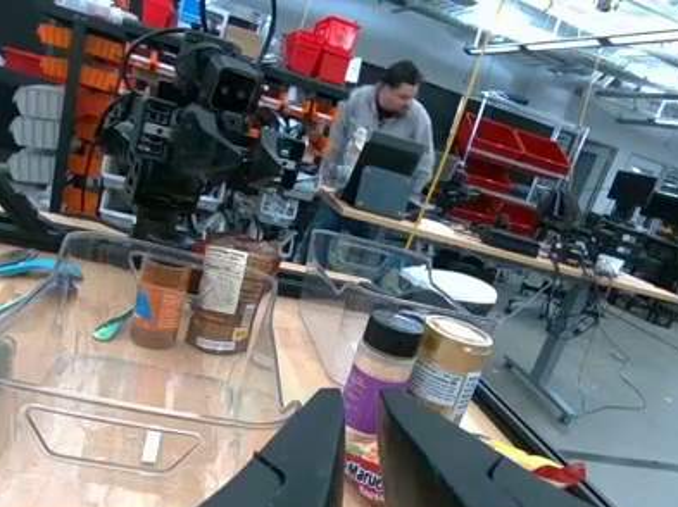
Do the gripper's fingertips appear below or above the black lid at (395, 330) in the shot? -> below
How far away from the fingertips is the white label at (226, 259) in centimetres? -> approx. 42.8 cm
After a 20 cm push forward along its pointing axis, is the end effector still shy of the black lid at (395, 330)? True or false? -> true
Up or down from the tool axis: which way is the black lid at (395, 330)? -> down
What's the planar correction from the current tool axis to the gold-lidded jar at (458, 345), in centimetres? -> 10.9 cm to the right and 12.1 cm down
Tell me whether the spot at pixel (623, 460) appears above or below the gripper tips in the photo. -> below
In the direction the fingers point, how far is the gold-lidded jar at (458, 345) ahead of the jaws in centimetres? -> approx. 30.4 cm
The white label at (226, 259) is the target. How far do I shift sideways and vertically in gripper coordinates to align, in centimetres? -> 8.5 cm to the left and 8.1 cm down
